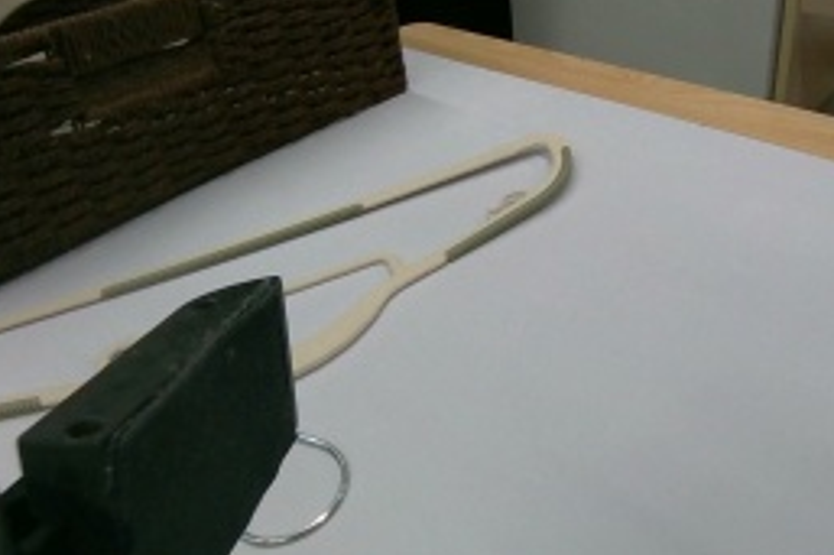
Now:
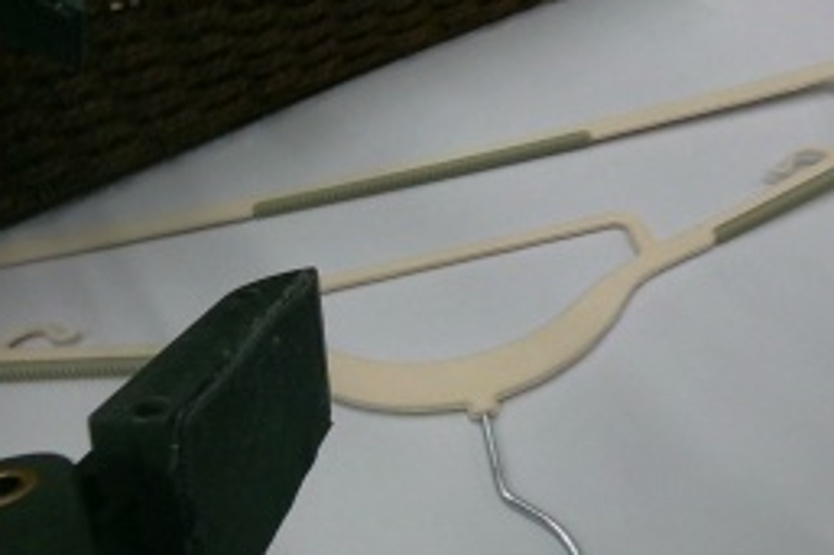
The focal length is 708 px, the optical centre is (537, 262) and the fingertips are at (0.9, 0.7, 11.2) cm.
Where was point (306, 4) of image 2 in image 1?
[135, 141]
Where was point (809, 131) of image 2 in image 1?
[519, 180]
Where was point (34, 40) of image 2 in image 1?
out of view
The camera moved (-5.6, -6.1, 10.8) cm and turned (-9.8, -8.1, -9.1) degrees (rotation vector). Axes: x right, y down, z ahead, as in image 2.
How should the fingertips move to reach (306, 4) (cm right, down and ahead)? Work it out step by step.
Match in image 1: (135, 141)
Lens distortion: small
With the camera's turn undone = (135, 141) rotated by (9.8, 8.1, 9.1) degrees = (274, -31)
Parallax in y = -31 - 4 = -35 px
Pixels from centre = -31 - 262 = -293 px
Depth = (focal length · move down - pixels from centre · move ahead) / parallax = (708 · (-6.1) - (-293) · 10.8) / (-35) = (-4318.8 - (-3164.4)) / (-35) = -1154.4 / (-35) = 33.0 cm
Right of the camera = (x - centre x) · depth / focal length = (306 - 537) · 33.0 / 708 = -10.8 cm
Down from the camera = (y - centre y) · depth / focal length = (4 - 262) · 33.0 / 708 = -12.0 cm
Offset = (right, down, depth) - fingertips = (-10.8, -12.0, 33.0) - (0.9, 0.7, 11.2) = (-11.7, -12.7, 21.8) cm
If I closed now, would that point be between the fingertips? no
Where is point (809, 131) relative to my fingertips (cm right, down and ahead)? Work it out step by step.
Match in image 1: (519, 180)
Lens distortion: small
With the camera's turn undone = (519, 180) rotated by (9.8, 8.1, 9.1) degrees = (644, 59)
Parallax in x = 644 - 809 = -165 px
Pixels from centre = 644 - 537 = 107 px
Depth = (focal length · move right - pixels from centre · move ahead) / parallax = (708 · (-5.6) - 107 · 10.8) / (-165) = (-3964.8 - 1155.6) / (-165) = -5120.4 / (-165) = 31.0 cm
Right of the camera = (x - centre x) · depth / focal length = (809 - 537) · 31.0 / 708 = 11.9 cm
Down from the camera = (y - centre y) · depth / focal length = (131 - 262) · 31.0 / 708 = -5.7 cm
Offset = (right, down, depth) - fingertips = (11.9, -5.7, 31.0) - (0.9, 0.7, 11.2) = (11.0, -6.4, 19.8) cm
If I closed now, would that point be between the fingertips? no
